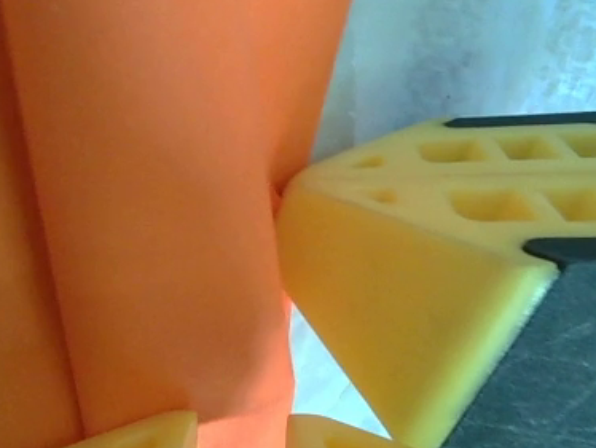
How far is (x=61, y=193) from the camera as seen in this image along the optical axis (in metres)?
0.07

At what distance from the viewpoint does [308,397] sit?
0.14 m

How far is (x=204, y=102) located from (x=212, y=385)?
0.04 meters

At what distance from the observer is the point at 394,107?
0.417ft

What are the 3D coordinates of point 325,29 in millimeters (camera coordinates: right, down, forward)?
(4, -30, 99)

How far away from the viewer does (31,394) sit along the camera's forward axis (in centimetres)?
7.2

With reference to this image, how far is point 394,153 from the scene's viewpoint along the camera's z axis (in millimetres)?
110

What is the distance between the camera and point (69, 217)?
68mm

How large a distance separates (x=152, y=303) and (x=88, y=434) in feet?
0.07

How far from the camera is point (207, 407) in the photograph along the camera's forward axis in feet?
0.31

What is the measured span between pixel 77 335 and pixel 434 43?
0.310 feet

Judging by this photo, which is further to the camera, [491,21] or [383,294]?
[491,21]

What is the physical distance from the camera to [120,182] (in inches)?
2.75

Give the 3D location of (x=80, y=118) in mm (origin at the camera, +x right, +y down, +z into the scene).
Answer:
(-23, -11, 64)

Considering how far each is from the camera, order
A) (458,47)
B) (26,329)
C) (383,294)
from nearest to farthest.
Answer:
(26,329) → (383,294) → (458,47)

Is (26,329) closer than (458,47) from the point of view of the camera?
Yes

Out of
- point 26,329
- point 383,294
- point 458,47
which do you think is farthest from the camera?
point 458,47

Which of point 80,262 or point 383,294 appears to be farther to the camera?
point 383,294

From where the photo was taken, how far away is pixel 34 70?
0.06 metres

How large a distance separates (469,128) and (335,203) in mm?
38

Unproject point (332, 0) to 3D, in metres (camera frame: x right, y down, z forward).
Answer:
(0.005, -0.034, 0.097)

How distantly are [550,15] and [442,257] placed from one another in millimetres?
144
